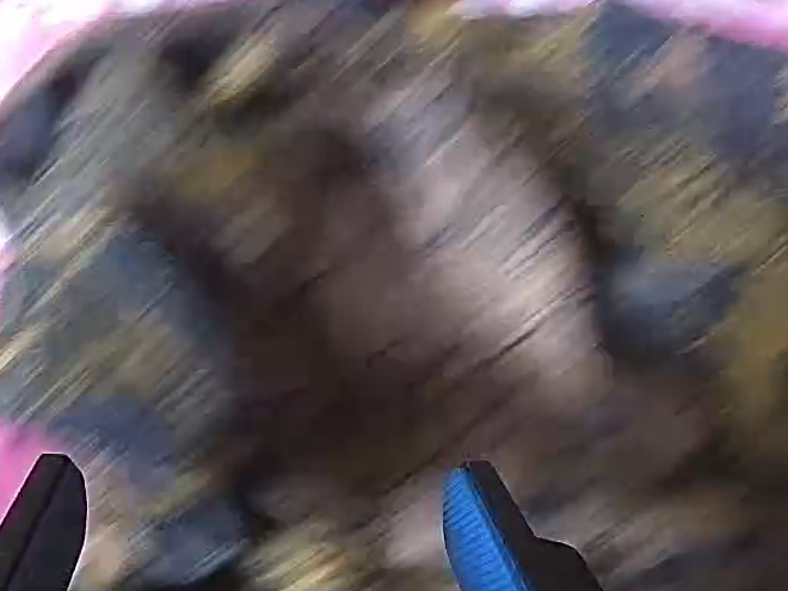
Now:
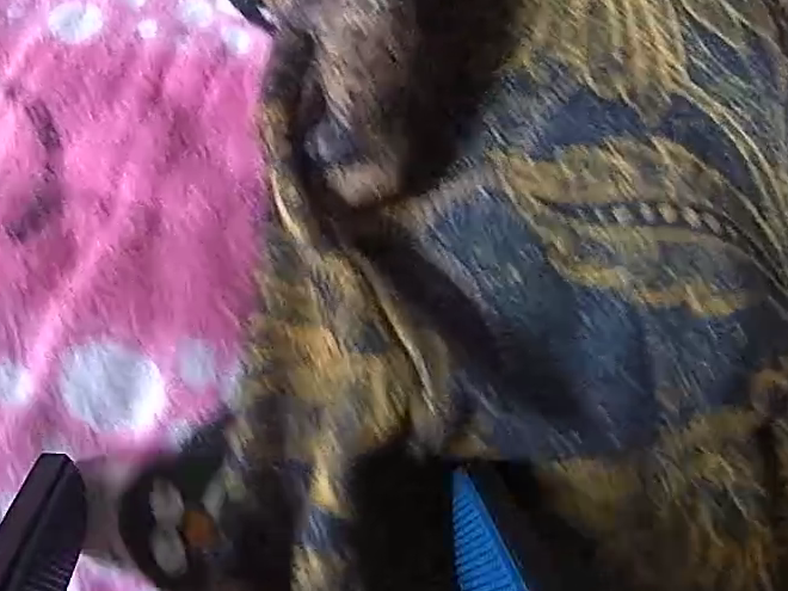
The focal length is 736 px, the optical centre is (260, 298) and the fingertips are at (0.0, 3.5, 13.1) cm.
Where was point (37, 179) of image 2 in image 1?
out of view
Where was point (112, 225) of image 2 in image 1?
out of view
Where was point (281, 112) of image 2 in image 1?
[81, 342]
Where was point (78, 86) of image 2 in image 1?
out of view
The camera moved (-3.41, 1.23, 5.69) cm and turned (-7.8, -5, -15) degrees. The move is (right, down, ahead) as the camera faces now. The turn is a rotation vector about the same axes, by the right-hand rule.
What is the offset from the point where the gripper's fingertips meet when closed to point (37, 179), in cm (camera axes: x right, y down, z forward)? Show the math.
Match in image 1: out of view, so can't triangulate
Depth ≈ 14.6 cm
Right of the camera ≈ -4.6 cm
Down from the camera ≈ -2.5 cm
From the fingertips = (right, down, depth) - fingertips = (-4.6, -2.5, 14.6) - (0.0, 3.5, 13.1) = (-4.6, -6.0, 1.5) cm
If I closed now, would that point be between the fingertips? no
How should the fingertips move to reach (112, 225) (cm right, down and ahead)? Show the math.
Match in image 1: out of view, so can't triangulate
Depth ≈ 14.4 cm
Right of the camera = (x - centre x) · depth / focal length = (112 - 260) · 14.4 / 736 = -2.9 cm
Down from the camera = (y - centre y) · depth / focal length = (225 - 298) · 14.4 / 736 = -1.4 cm
From the fingertips = (right, down, depth) - fingertips = (-2.9, -1.4, 14.4) - (0.0, 3.5, 13.1) = (-2.9, -4.9, 1.3) cm
If I closed now, would that point be between the fingertips? no
